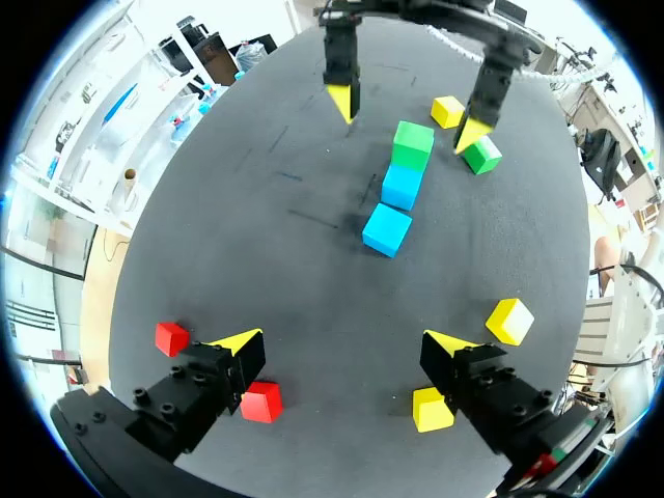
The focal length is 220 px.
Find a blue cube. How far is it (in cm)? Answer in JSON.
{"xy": [384, 233], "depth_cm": 16.5}
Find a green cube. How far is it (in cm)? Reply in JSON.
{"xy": [413, 139], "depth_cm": 14.9}
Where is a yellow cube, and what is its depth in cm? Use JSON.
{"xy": [510, 321], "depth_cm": 13.4}
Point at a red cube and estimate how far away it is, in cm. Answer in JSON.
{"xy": [261, 399], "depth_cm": 14.3}
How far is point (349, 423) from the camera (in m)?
0.157
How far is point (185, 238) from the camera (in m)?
0.223
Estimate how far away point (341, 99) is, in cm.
14.0
